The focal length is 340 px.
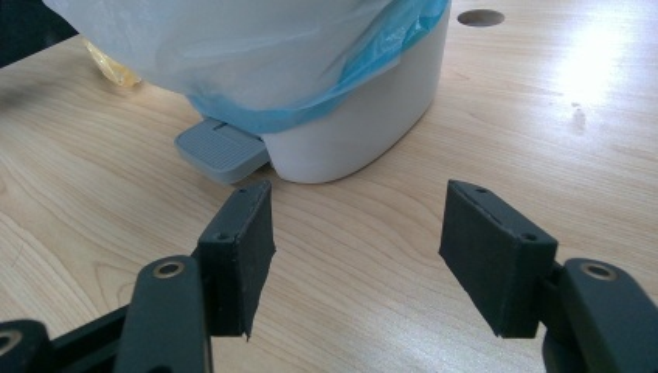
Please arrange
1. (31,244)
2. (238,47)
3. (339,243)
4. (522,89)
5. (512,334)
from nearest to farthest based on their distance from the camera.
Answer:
(512,334), (238,47), (339,243), (31,244), (522,89)

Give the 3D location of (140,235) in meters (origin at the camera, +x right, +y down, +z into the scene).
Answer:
(-0.121, 0.032, 0.217)

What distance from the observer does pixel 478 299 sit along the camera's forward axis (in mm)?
85

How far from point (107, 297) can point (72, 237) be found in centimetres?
6.6

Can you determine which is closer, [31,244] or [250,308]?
[250,308]

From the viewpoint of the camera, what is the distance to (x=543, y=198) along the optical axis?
0.643ft

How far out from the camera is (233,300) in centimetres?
7.2

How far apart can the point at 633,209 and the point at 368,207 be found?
0.14 metres

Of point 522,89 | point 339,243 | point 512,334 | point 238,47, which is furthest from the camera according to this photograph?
point 522,89

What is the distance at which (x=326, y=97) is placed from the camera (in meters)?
0.17

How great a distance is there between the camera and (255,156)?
21.0 cm

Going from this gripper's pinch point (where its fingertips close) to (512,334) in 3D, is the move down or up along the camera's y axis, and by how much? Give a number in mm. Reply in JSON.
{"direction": "down", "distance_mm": 27}

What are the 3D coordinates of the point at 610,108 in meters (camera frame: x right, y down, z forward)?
(0.205, -0.057, 0.243)

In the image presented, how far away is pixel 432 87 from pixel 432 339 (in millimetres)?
182

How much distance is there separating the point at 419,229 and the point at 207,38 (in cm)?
14.4

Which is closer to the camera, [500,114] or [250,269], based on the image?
[250,269]

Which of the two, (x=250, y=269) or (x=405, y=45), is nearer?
(x=250, y=269)

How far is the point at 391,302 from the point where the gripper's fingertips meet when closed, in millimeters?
77

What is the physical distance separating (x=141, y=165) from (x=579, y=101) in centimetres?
34.1

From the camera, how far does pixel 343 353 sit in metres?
0.15

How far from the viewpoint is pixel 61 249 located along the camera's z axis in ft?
0.71

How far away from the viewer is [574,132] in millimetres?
230

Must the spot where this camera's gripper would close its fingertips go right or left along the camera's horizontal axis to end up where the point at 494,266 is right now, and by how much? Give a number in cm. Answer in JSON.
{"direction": "right", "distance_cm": 2.9}

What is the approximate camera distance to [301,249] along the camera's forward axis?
0.19m

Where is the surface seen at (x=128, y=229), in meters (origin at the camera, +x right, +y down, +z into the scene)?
(-0.133, 0.029, 0.223)

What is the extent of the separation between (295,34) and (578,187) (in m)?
0.18

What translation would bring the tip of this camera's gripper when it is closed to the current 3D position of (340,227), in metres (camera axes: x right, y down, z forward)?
(-0.002, 0.018, 0.088)
